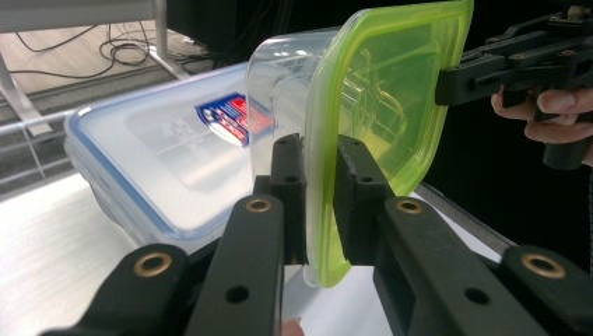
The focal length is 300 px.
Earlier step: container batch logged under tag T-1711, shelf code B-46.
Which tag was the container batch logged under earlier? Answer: T-1711
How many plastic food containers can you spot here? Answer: Two
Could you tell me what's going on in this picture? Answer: A black gripper pinches the edge of a clear container with a green lid while another gripper, held by a hand, reaches in from the right, and a larger clear container sits behind on a white surface.
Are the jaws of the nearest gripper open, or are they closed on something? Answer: Closed on something
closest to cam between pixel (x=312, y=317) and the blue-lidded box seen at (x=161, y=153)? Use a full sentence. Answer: Of the blue-lidded box seen at (x=161, y=153) and pixel (x=312, y=317), the one nearer the lens is the blue-lidded box seen at (x=161, y=153).
